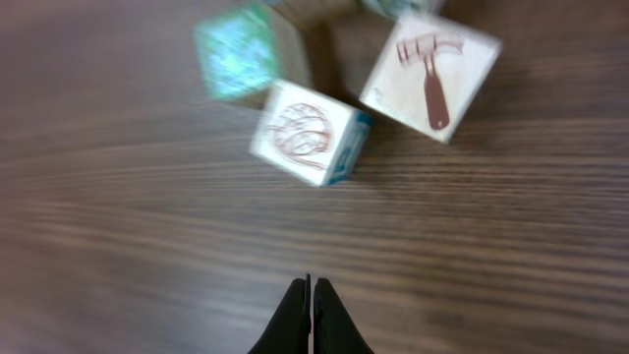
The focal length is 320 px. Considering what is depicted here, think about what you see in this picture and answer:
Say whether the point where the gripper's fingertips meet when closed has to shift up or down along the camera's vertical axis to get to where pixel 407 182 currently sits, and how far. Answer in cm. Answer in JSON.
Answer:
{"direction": "up", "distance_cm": 3.3}

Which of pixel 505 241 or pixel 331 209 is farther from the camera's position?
pixel 331 209

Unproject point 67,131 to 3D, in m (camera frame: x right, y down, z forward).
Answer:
(-0.148, -0.027, 0.191)

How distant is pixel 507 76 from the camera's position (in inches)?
4.13

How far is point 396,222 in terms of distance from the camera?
0.12 m

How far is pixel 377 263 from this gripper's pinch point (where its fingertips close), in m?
0.04

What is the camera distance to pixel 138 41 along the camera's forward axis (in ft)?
0.54

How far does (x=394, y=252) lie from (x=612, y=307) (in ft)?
0.23

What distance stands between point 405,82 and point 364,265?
0.247 feet

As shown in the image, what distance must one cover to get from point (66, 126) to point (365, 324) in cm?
20.3

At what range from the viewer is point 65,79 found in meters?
0.19

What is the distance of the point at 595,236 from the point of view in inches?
3.97

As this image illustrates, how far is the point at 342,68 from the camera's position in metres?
0.12

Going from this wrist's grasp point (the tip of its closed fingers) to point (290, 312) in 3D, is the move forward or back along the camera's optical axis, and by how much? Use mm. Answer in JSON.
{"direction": "back", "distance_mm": 24}

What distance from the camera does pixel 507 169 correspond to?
10.8 cm

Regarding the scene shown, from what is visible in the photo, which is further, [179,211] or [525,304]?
[179,211]

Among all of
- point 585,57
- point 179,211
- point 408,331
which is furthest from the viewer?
point 179,211

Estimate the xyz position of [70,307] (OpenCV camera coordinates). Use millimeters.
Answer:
(-160, 87, 210)

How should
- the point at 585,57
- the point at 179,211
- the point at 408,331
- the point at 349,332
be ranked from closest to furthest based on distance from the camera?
the point at 349,332 → the point at 585,57 → the point at 408,331 → the point at 179,211

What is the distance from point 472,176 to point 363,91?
5.0 centimetres

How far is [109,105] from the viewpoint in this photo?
17.5cm

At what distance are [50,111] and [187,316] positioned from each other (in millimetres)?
151

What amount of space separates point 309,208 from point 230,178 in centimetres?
4.1

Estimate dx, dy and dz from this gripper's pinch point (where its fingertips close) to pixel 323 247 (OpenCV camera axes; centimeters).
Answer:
(0.5, -0.4, 4.2)

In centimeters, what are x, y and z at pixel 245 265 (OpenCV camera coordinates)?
(-3.2, 4.3, 15.3)

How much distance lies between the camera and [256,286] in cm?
15.2
